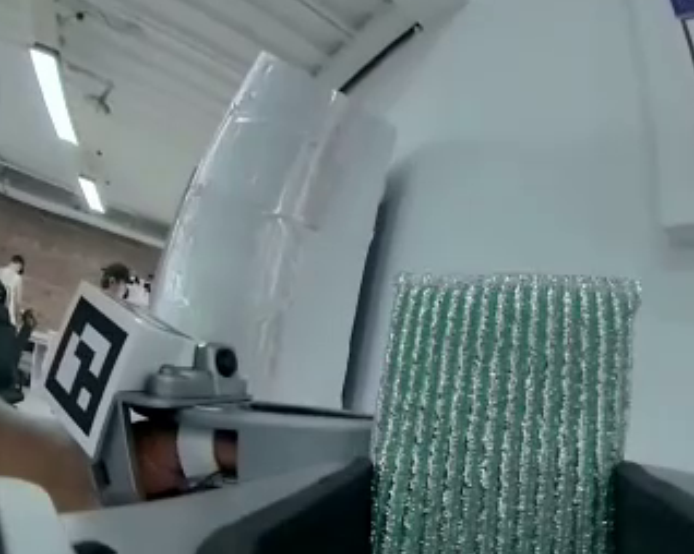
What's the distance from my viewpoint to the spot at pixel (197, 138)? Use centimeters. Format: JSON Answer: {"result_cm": 291.9}
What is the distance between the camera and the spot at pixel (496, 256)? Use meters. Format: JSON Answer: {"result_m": 0.509}
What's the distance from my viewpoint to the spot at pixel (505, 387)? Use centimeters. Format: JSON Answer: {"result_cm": 7.9}
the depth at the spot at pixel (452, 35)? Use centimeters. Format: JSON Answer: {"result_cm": 95.7}
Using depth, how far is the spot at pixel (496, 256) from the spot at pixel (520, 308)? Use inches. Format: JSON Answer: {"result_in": 18.5}
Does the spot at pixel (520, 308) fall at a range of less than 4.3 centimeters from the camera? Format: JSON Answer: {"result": false}
